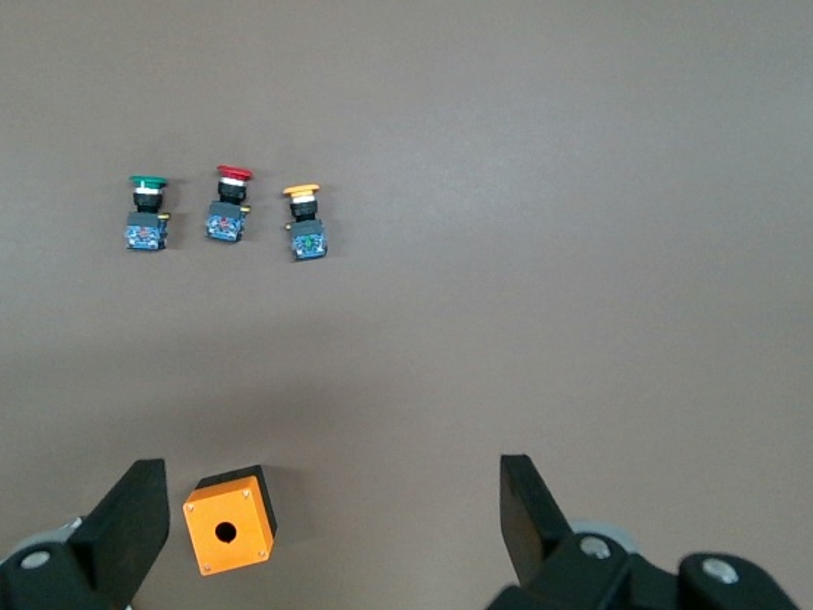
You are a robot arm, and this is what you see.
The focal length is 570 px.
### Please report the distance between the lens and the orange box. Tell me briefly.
Looks like 58 centimeters.

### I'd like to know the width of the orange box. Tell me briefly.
About 8 centimeters, judging by the image.

